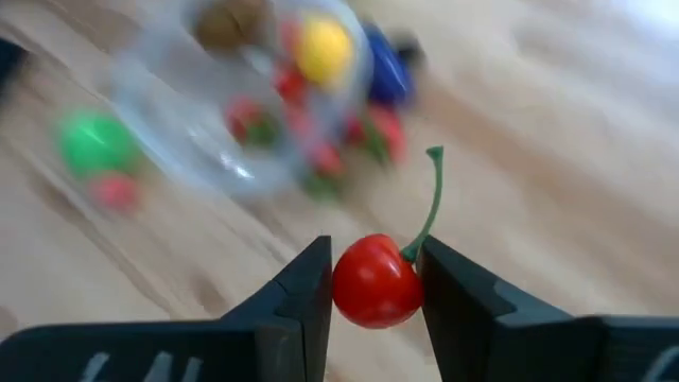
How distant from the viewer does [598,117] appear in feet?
0.778

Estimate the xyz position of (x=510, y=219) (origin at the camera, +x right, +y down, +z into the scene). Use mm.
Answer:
(111, 17, 231)

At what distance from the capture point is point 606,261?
21.5cm

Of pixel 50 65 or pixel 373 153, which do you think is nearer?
pixel 373 153

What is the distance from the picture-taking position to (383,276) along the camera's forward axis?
93mm

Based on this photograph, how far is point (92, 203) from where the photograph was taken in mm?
293

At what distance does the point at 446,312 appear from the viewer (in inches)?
3.11

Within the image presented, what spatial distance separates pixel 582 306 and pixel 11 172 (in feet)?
1.566

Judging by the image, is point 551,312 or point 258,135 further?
point 258,135

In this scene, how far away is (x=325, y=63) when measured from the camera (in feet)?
0.780

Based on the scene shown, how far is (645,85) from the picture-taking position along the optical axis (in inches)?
9.32

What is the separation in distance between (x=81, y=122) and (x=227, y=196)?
121 mm

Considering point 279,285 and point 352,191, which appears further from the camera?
point 352,191

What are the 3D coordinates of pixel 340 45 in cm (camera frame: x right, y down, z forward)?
(-0.4, -10.3, 23.9)

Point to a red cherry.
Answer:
(373, 281)

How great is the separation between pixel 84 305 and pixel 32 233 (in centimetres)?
8.7

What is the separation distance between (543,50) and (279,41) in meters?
0.211

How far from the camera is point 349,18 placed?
0.263 metres
